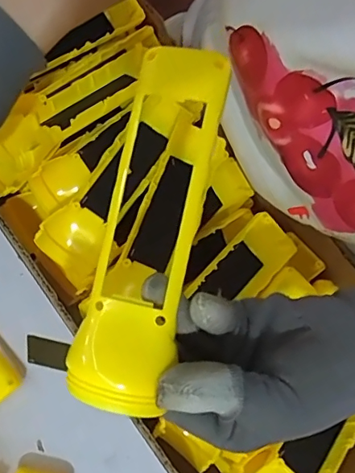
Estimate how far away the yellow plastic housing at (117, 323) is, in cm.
21.6
